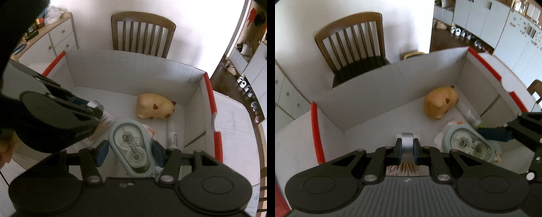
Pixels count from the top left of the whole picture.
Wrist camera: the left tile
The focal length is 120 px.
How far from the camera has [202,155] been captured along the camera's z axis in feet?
0.26

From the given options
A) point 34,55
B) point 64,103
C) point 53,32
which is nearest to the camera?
point 64,103

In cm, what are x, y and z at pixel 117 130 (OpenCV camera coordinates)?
(-1.6, 2.0, 14.6)

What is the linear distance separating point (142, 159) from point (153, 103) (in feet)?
0.36

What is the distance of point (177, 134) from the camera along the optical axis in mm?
231

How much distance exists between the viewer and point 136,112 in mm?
233

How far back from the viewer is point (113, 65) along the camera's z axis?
21.5 cm

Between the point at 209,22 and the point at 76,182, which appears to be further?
the point at 209,22

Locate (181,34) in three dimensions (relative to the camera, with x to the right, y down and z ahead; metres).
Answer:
(0.376, -0.595, 0.733)

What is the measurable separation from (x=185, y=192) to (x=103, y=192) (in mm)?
37

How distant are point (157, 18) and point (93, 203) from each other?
36.09 inches

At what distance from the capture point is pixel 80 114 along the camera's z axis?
96 millimetres

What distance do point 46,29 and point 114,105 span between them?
785 mm

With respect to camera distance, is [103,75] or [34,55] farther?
[34,55]

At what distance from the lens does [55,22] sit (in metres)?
0.59

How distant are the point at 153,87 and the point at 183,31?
801 millimetres

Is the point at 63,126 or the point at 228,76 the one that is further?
the point at 228,76

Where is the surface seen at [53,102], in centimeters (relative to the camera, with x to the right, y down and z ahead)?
(-5.9, -0.9, 8.0)

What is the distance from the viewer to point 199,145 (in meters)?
0.16

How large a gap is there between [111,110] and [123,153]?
5.24 inches

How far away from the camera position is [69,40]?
76.9 centimetres

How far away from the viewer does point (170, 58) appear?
3.109ft

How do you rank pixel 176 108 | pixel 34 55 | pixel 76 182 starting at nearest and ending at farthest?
pixel 76 182 → pixel 176 108 → pixel 34 55
